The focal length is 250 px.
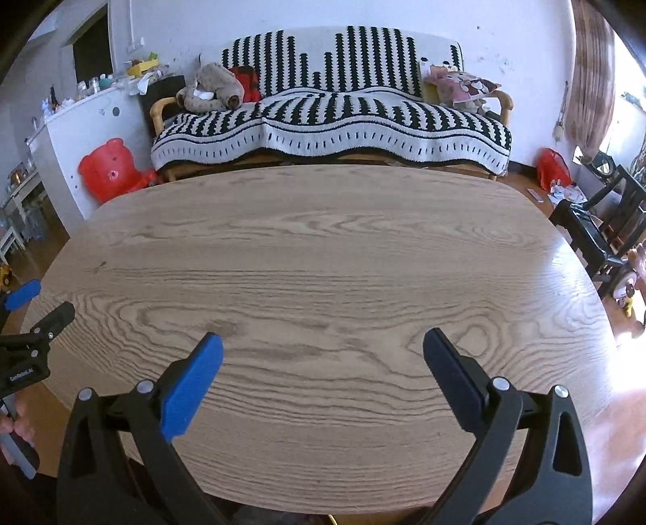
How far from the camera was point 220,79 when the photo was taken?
958 mm

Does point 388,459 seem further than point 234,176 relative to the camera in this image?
No

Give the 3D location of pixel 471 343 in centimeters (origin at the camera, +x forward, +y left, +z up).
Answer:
(21.1, -15.0, -8.0)

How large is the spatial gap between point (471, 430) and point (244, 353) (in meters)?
0.21

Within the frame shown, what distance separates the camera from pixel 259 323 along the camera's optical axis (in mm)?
244

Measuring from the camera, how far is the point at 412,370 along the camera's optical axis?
201 millimetres

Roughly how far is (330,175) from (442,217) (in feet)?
0.73

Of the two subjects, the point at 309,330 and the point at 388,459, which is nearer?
the point at 388,459

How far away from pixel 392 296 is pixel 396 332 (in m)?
0.04

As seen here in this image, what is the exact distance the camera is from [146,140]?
1256mm

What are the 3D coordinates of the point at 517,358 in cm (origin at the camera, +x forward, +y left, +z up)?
(18.9, -20.6, -10.0)

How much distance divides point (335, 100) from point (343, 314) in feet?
3.21

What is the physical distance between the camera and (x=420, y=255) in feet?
0.98

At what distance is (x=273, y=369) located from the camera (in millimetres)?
209

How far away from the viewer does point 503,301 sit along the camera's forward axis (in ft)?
0.79

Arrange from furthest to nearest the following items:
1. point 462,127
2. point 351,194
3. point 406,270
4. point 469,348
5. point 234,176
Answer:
point 462,127 → point 234,176 → point 351,194 → point 406,270 → point 469,348

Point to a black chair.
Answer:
(597, 230)

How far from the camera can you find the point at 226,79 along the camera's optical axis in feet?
3.14
